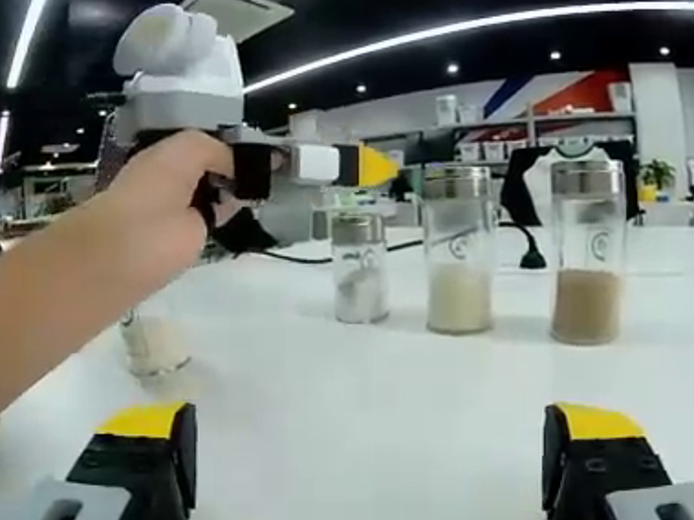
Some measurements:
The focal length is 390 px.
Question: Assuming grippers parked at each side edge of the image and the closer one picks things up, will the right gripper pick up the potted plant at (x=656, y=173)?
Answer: Yes

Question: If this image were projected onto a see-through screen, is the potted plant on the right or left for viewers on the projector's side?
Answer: Right

